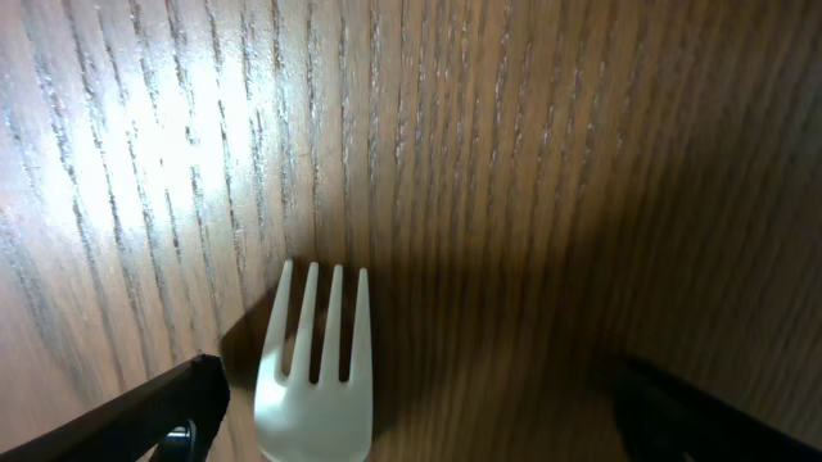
Query: What's the fingertip-to-target distance if the target is the white plastic fork at (x=312, y=417)? Answer in inches.
Result: The fingertips are 1 inch from the white plastic fork at (x=312, y=417).
